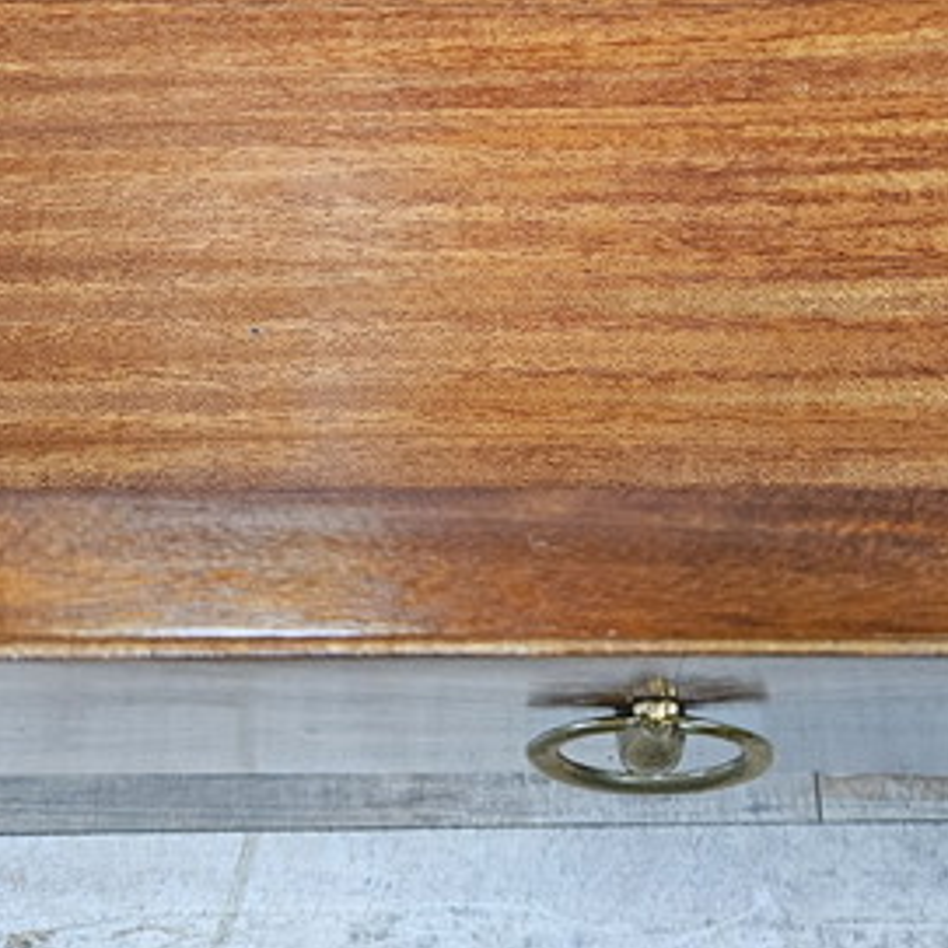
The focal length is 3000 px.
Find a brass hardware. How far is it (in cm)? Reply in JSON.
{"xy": [652, 750], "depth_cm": 60.3}
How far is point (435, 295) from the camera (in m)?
0.623
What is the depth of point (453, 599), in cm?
54.1
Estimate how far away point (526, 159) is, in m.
0.644
